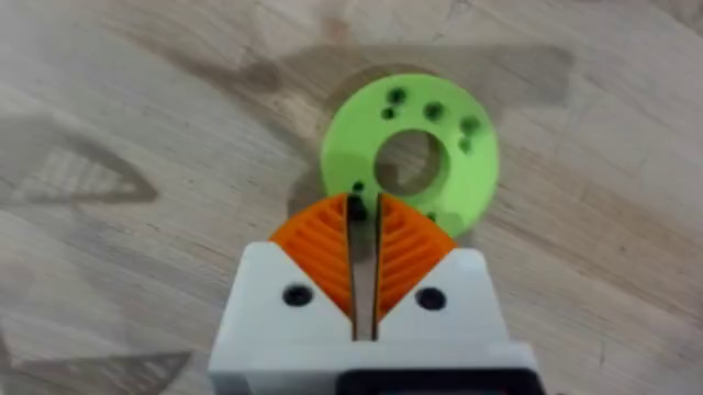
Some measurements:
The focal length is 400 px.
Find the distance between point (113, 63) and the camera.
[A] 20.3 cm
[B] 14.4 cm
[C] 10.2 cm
[A]
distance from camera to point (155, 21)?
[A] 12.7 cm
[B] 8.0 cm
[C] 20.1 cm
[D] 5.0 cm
[C]
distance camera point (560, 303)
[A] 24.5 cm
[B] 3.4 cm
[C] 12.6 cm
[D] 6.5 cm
[A]
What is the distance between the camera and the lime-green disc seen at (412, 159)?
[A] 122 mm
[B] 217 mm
[B]
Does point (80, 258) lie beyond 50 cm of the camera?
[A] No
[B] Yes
[A]
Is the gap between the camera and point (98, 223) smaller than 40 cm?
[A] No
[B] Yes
[B]
